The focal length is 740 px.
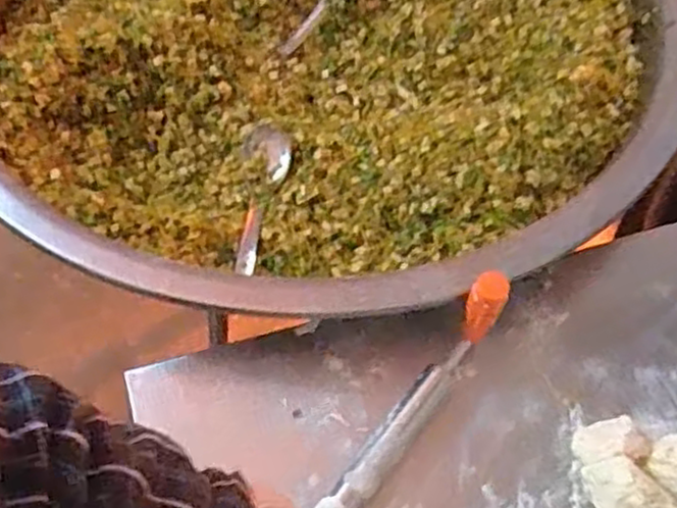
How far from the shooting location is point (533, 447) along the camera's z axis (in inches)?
21.34

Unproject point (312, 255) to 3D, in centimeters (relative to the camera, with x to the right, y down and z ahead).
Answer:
(-2.4, 0.2, 66.5)

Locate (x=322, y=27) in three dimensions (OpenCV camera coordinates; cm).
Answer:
(-1.8, -24.8, 81.7)

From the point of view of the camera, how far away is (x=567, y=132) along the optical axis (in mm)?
660

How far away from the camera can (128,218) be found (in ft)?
2.063

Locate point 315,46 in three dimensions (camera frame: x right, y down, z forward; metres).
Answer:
(-0.026, -0.224, 0.806)

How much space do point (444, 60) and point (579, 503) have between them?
48.2 cm

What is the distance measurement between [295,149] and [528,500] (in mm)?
381

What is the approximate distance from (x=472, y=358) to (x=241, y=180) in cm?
28.8

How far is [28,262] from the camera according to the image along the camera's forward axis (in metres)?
1.482

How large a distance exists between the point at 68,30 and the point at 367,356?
1.452 ft

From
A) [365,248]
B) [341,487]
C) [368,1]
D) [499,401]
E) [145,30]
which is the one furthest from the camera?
[368,1]

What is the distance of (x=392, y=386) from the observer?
0.556 m

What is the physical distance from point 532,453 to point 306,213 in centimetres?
29.5

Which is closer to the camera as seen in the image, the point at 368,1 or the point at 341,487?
the point at 341,487

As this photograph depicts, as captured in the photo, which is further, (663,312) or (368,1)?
(368,1)

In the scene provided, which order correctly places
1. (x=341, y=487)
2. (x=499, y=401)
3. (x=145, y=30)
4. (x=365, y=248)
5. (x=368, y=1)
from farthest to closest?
1. (x=368, y=1)
2. (x=145, y=30)
3. (x=365, y=248)
4. (x=499, y=401)
5. (x=341, y=487)

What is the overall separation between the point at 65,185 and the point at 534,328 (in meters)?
0.423

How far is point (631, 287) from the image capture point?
2.027 ft

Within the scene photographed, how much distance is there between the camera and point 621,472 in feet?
1.635

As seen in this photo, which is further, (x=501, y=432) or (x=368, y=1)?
(x=368, y=1)

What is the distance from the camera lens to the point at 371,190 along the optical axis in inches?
27.12

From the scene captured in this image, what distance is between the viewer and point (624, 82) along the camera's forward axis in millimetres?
701
